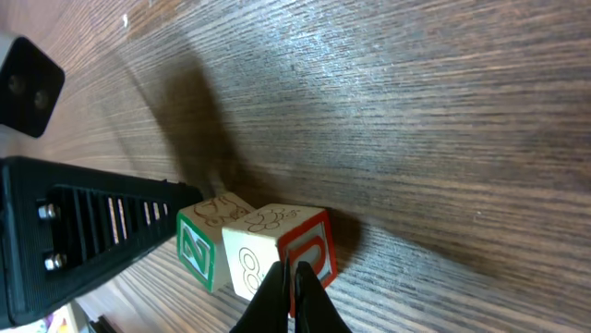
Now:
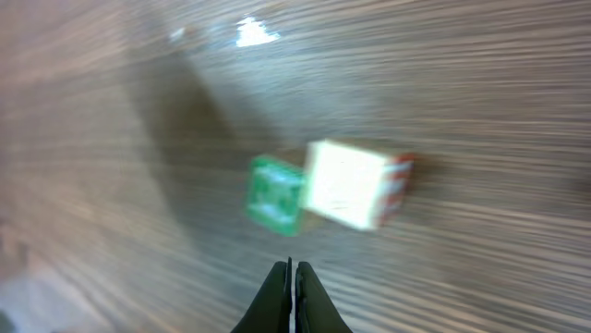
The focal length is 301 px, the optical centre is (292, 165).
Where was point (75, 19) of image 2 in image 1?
[58, 22]
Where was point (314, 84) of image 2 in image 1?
[235, 48]
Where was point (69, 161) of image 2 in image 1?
[81, 160]
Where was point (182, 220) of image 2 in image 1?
hidden
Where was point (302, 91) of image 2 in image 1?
[227, 58]
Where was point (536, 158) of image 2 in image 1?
[480, 104]
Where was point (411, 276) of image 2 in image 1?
[356, 265]
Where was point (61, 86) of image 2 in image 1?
[63, 89]
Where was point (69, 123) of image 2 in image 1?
[74, 124]
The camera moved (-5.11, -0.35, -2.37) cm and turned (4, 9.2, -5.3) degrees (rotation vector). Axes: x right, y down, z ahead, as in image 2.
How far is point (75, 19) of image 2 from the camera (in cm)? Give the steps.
In image 1: (58, 22)
Lens distortion: small
Corrected for the turn = (58, 22) rotated by (-4, -9.2, 5.3) degrees = (-4, 2)
Parallax in x = -4 - 75 = -79 px
Pixels from centre = -4 - 292 = -296 px
Depth = (focal length * move right - pixels from centre * move ahead) / parallax = (301 * (-5.11) - (-296) * (-2.37)) / (-79) = (-1538.11 - 701.52) / (-79) = -2239.63 / (-79) = 28.3 cm
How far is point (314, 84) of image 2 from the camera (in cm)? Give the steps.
In image 1: (235, 48)
Lens distortion: small
Corrected for the turn = (235, 48) rotated by (-4, -9.2, 5.3) degrees = (196, 60)
Parallax in x = 196 - 314 = -118 px
Pixels from centre = 196 - 292 = -96 px
Depth = (focal length * move right - pixels from centre * move ahead) / parallax = (301 * (-5.11) - (-96) * (-2.37)) / (-118) = (-1538.11 - 227.52) / (-118) = -1765.63 / (-118) = 15.0 cm
